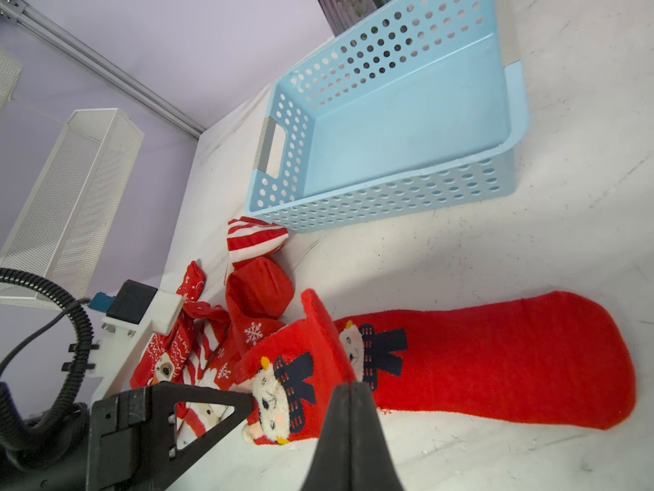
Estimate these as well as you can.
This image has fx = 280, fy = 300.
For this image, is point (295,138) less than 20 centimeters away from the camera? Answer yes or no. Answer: no
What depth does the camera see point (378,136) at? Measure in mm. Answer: 361 millimeters
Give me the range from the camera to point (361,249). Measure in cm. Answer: 32.6 centimeters
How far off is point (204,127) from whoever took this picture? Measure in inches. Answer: 31.7 inches
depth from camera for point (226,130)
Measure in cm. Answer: 69.6 centimeters
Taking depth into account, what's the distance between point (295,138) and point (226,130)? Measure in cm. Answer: 35.5 centimeters
